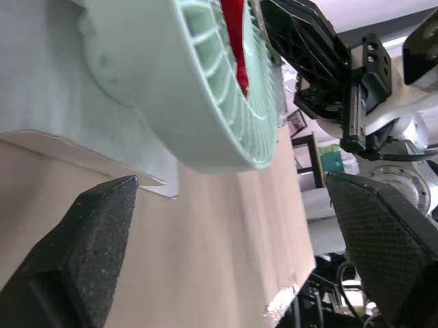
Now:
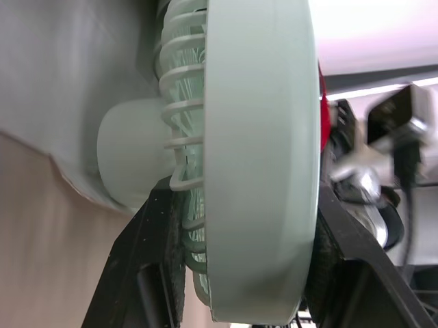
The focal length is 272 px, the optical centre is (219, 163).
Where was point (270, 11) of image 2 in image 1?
out of view
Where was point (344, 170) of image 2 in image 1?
[380, 120]
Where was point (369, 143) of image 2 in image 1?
[409, 82]
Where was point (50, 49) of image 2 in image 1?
out of view
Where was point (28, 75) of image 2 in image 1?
out of view
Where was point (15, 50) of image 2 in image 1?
out of view
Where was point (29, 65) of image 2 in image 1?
out of view
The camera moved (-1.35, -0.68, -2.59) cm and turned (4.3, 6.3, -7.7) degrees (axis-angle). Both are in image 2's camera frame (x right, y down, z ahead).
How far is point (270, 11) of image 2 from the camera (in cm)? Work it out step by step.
Match in image 1: out of view, so can't triangulate
Estimated depth: about 6.0 cm
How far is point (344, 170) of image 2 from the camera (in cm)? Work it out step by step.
Match in image 1: (380, 120)
Lens distortion: small
Corrected for the turn = (380, 120) rotated by (-4.3, -6.3, 7.7) degrees = (344, 161)
Parallax in y = 161 - 170 = -9 px, too small to triangulate
Estimated depth: about 21.7 cm
